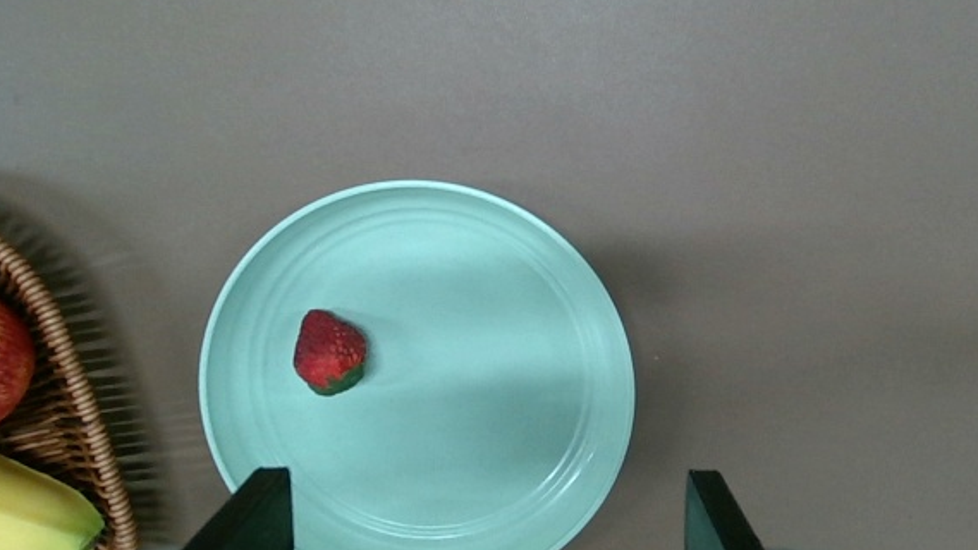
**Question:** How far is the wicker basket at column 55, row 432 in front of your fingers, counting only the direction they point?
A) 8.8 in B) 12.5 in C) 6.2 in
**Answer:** C

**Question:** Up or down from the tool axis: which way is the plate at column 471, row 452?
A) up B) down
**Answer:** B

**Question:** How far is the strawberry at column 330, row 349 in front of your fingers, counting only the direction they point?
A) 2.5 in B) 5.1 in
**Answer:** B

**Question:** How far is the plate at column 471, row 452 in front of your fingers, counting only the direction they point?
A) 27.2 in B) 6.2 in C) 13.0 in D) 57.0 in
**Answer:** B

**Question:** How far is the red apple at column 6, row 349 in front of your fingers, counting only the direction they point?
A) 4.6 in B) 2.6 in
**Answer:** A

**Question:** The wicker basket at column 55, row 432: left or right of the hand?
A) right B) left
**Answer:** B

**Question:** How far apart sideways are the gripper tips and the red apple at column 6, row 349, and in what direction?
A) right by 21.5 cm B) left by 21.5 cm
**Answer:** B

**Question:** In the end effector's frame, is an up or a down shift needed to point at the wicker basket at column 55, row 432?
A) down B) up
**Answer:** A

